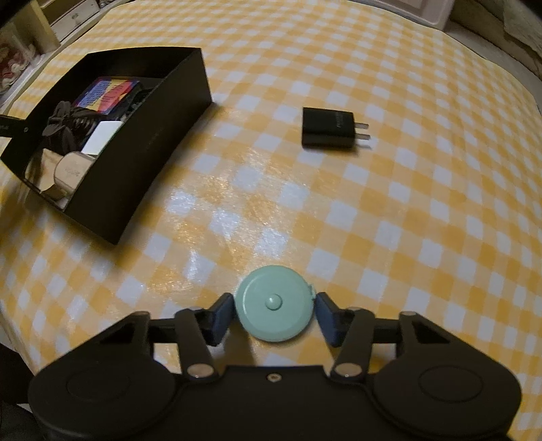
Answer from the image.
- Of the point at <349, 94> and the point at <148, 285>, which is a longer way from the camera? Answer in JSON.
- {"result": "point at <349, 94>"}
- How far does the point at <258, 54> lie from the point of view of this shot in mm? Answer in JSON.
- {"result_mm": 257}
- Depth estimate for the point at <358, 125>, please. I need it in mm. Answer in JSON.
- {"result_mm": 200}
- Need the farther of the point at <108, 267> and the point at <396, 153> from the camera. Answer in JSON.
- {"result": "point at <396, 153>"}
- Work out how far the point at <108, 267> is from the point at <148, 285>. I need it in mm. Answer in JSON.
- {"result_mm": 42}
